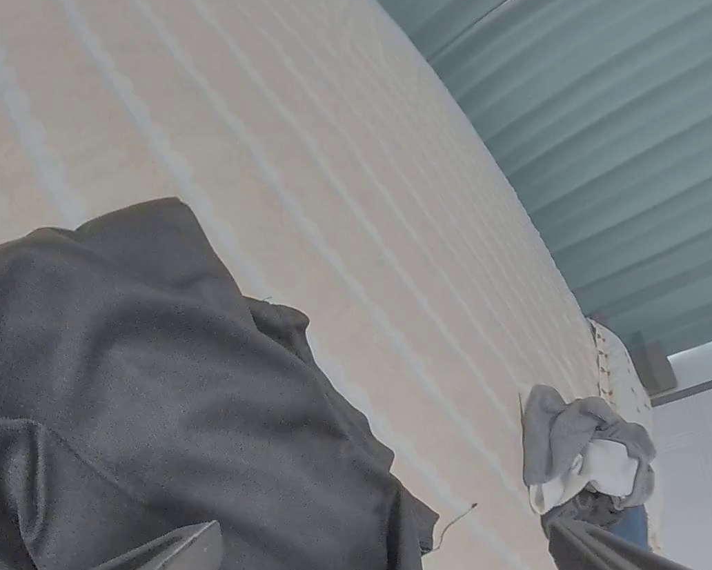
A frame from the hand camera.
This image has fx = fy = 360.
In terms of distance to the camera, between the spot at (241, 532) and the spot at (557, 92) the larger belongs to the spot at (557, 92).
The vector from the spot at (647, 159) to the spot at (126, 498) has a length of 172.0 centimetres.
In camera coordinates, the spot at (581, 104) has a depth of 120.9 centimetres.
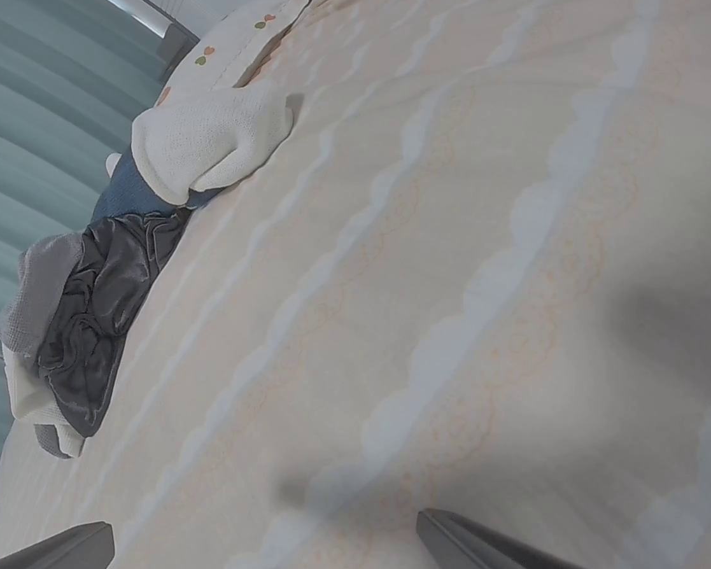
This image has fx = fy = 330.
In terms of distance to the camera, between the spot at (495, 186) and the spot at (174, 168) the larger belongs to the spot at (174, 168).
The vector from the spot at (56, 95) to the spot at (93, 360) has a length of 142.4 centimetres.
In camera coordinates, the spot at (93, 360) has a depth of 26.4 centimetres.
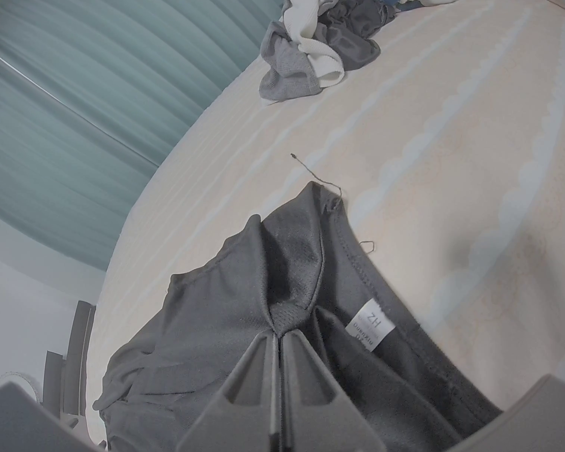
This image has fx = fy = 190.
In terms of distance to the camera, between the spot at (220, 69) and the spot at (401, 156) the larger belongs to the spot at (220, 69).
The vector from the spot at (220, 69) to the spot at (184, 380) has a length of 161.1 centimetres.
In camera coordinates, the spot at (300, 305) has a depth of 10.5 centimetres.
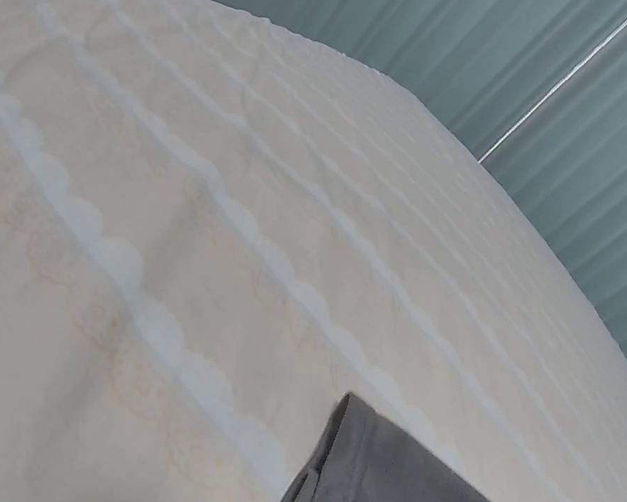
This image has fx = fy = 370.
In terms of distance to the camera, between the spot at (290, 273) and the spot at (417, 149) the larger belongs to the spot at (417, 149).
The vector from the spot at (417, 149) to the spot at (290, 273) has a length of 48.3 centimetres.
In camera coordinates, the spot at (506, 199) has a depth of 101.9 centimetres.
